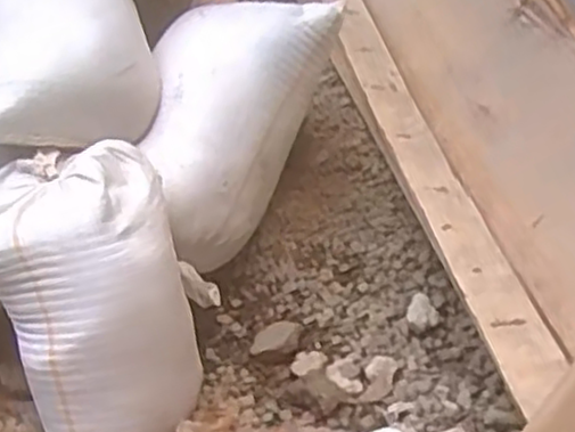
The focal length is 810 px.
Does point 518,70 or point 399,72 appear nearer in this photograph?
point 518,70

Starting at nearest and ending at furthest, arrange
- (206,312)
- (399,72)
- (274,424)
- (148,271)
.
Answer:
(148,271) < (274,424) < (206,312) < (399,72)

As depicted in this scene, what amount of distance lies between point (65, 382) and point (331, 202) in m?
0.70

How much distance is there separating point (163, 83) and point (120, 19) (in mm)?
129

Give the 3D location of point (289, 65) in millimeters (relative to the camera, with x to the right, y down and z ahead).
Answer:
(1, -262, 1427)

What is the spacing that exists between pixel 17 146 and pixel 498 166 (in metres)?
0.82

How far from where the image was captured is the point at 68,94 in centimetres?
123.8

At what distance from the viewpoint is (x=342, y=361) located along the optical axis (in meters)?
1.43

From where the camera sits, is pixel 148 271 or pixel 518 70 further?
pixel 518 70

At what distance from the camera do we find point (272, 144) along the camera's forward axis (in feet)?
4.68

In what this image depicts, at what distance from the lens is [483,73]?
5.163 ft

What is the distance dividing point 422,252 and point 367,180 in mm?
183

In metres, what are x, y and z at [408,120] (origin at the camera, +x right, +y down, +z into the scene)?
(0.231, -0.187, 1.633)

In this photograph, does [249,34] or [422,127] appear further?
[422,127]

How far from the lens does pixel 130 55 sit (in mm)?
1314

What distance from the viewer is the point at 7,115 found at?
3.883 ft

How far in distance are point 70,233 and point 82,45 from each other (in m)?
0.34

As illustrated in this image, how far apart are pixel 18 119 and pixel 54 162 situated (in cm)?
8.9

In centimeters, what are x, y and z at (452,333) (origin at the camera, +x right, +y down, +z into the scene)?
(29.0, 21.0, 149.8)

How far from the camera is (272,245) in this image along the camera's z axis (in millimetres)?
1553

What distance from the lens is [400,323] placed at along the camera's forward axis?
150.4 cm

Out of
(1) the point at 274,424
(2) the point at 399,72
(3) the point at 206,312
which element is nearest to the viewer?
(1) the point at 274,424

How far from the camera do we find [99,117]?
1.29m
